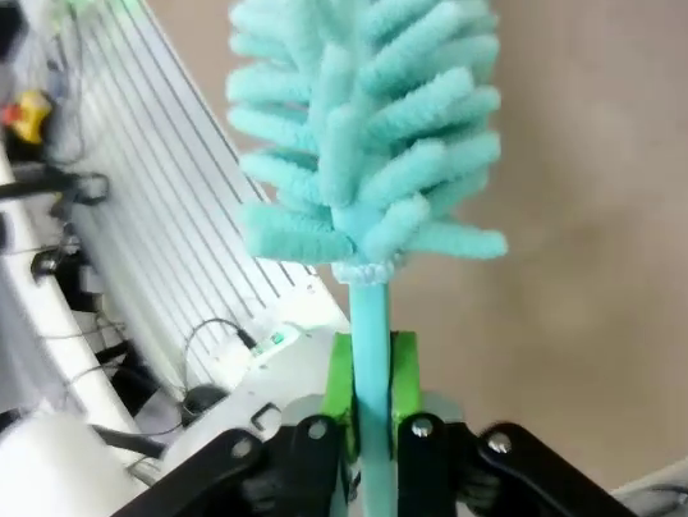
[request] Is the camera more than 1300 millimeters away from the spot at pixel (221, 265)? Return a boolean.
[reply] False
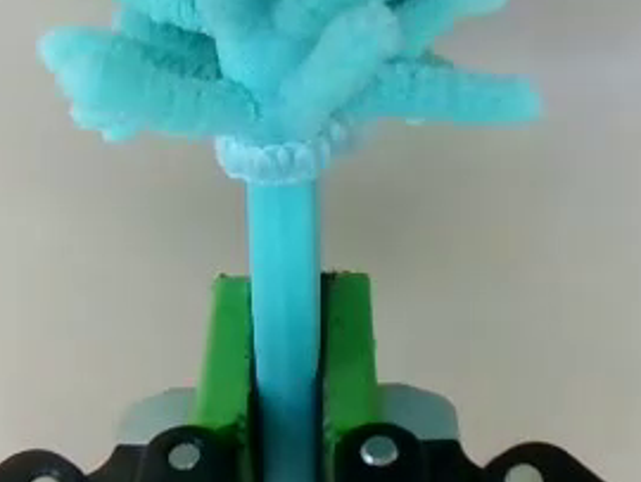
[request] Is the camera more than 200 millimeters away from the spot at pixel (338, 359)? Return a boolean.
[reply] False
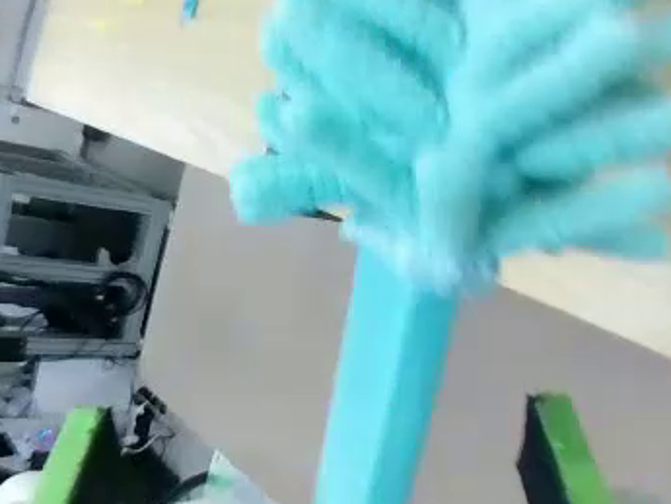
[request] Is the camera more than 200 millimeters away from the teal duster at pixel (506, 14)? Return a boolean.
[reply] False
